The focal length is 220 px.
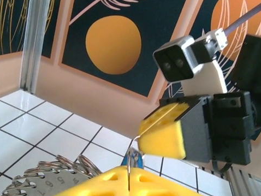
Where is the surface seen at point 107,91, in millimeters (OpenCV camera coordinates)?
(-77, -20, 713)

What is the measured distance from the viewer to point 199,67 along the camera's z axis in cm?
22.7

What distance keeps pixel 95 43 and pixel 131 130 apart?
310 mm

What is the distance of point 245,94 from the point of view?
203 mm

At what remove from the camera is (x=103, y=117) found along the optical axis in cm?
74.9

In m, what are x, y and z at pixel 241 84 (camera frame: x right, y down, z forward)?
(0.135, -0.017, 0.264)

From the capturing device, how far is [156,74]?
662 mm

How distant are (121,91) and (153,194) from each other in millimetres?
634

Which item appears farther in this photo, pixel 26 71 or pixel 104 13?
pixel 26 71

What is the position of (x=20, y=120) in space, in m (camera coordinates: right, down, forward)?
(-0.287, 0.059, 0.556)

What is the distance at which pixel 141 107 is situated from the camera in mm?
705

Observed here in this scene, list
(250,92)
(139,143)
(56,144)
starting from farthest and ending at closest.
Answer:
(56,144) > (250,92) > (139,143)

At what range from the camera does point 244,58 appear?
0.855 ft

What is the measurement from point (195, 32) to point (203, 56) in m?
0.419

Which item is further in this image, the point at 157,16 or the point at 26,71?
the point at 26,71

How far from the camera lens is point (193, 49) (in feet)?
0.721

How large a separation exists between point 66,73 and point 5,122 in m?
0.263

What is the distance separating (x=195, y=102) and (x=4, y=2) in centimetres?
57.1

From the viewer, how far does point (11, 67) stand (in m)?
0.663

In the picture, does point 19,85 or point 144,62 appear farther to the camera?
point 19,85

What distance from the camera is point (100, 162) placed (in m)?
0.518

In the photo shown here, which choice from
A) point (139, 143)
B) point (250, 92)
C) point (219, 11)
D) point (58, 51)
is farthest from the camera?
point (58, 51)

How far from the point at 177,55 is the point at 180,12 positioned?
420mm
